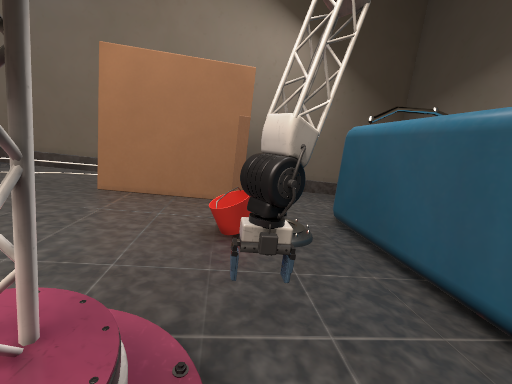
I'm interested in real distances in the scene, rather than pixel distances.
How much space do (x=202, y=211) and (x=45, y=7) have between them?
2403 mm

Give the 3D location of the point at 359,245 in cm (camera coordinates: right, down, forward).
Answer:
(51.3, 26.5, 125.5)

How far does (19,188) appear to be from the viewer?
0.260m

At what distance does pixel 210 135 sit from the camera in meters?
1.770

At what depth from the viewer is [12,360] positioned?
271 millimetres

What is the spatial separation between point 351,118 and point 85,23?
2.702 m

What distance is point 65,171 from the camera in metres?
2.272

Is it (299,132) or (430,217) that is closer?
(299,132)

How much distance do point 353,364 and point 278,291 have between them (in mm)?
278

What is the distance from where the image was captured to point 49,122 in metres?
2.384

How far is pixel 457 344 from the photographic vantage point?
0.622 m

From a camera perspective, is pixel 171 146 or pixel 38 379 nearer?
pixel 38 379

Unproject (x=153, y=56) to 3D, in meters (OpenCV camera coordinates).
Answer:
(-0.661, -0.874, 1.634)

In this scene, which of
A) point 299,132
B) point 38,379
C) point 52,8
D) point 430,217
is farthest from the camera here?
point 52,8

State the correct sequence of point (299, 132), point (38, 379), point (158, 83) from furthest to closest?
point (158, 83)
point (299, 132)
point (38, 379)

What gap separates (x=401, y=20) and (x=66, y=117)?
3.467 meters

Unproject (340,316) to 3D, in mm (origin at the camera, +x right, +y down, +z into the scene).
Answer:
(225, 332, 676)

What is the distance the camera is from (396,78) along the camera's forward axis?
2.720 metres

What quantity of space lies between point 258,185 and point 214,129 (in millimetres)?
1426

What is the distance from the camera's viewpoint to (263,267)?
2.954ft

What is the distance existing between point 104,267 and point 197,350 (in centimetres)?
44.4

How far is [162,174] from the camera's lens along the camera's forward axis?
177.9 cm

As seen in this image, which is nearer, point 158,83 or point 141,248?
point 141,248
